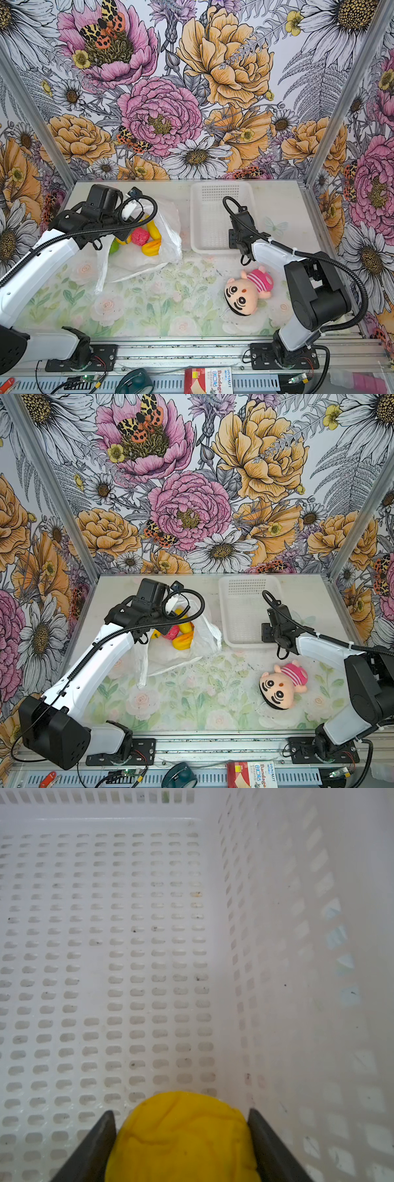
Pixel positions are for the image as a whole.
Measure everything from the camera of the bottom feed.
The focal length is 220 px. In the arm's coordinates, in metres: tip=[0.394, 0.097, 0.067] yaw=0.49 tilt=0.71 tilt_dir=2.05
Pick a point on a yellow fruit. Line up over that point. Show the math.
Yellow fruit: pixel (183, 1138)
Going straight down, the gripper lands at: (178, 1123)
Error right in the image ≈ 0.001 m
Error up in the image ≈ 0.002 m
Image right, in the arm's axes = (cos(yaw), sin(yaw)) = (cos(0.49), sin(0.49)) = (0.882, 0.471)
Image up, in the arm's axes = (-sin(yaw), cos(yaw)) = (-0.471, 0.882)
Move = error right × image right + error up × image up = 0.001 × (0.882, 0.471) + 0.002 × (-0.471, 0.882) = (0.000, 0.002) m
Goal = tip + move = (0.394, 0.097) + (0.000, 0.002) = (0.394, 0.099) m
Length of the move = √(0.000² + 0.002²) = 0.002 m
Lined up before moving (within 0.02 m)? 0.002 < 0.02, so yes
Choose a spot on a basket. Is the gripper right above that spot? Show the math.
Basket: pixel (94, 941)
Going straight down, the gripper lands at: (178, 1123)
Error right in the image ≈ -0.063 m
Error up in the image ≈ 0.105 m
Image right, in the arm's axes = (cos(yaw), sin(yaw)) = (cos(0.49), sin(0.49)) = (0.882, 0.471)
Image up, in the arm's axes = (-sin(yaw), cos(yaw)) = (-0.471, 0.882)
Move = error right × image right + error up × image up = -0.063 × (0.882, 0.471) + 0.105 × (-0.471, 0.882) = (-0.105, 0.063) m
Goal = tip + move = (0.394, 0.097) + (-0.105, 0.063) = (0.289, 0.160) m
Length of the move = √((-0.105)² + 0.063²) = 0.122 m
Lined up (within 0.02 m)? 0.122 ≥ 0.02, so no
